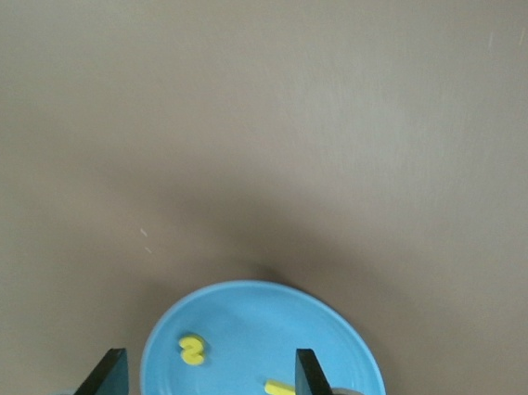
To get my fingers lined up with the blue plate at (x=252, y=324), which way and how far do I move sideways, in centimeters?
Probably 2.6 cm to the right.
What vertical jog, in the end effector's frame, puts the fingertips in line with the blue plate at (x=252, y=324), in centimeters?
Go 3.1 cm down.
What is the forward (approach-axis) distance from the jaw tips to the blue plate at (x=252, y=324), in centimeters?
13.3 cm more.
